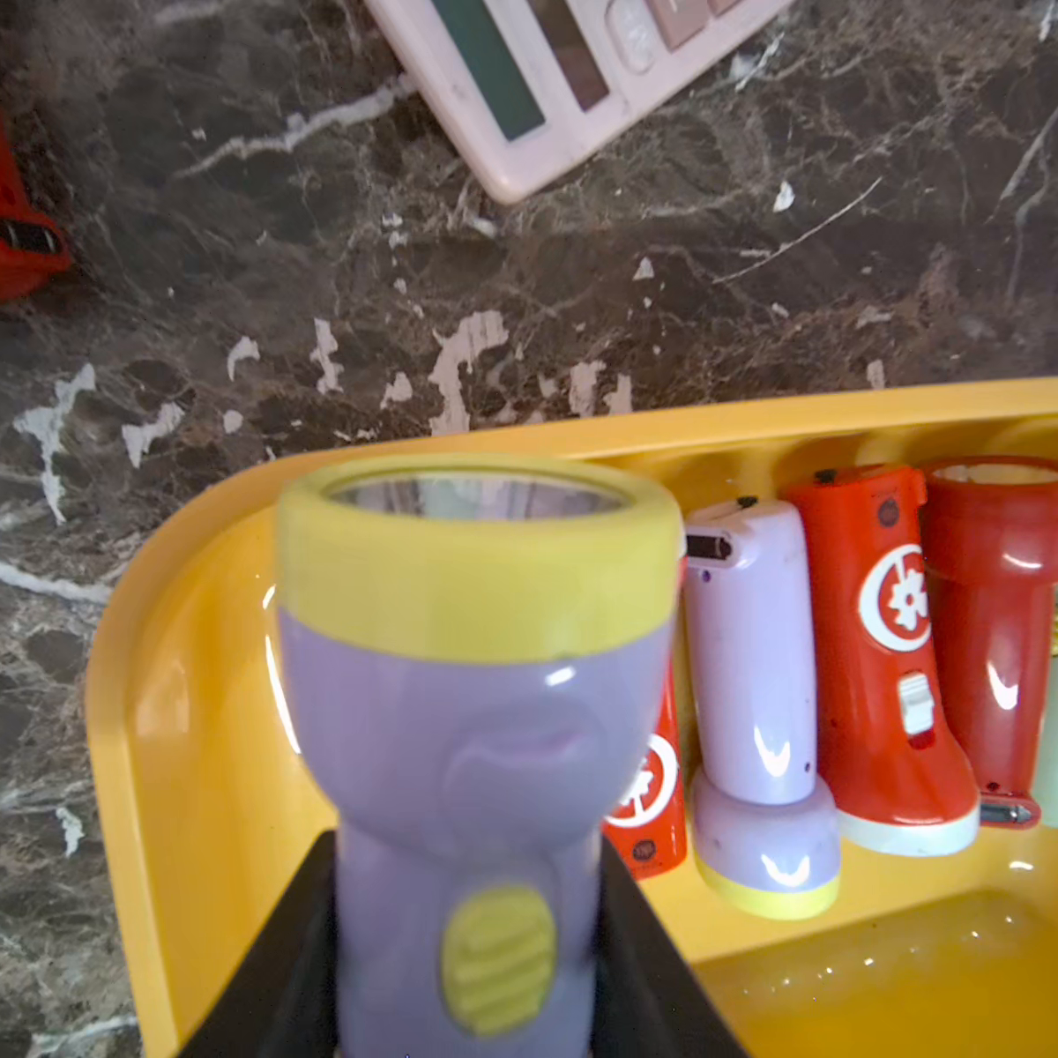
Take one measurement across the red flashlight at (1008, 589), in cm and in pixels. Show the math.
Physical size ≈ 12.2 cm
Edge pixels: (1008, 457), (1008, 827)
Apparent size = 827 − 457 = 370 px
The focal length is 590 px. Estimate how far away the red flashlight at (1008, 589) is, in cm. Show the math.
Distance from the camera = focal length × physical size / apparent size = 590 × 12.2 / 370 = 19.5 cm
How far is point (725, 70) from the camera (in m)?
0.183
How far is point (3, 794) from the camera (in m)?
0.190
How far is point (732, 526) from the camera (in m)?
0.175
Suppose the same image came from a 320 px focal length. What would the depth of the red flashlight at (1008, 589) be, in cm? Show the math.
Distance from the camera = focal length × physical size / apparent size = 320 × 12.2 / 370 = 10.6 cm
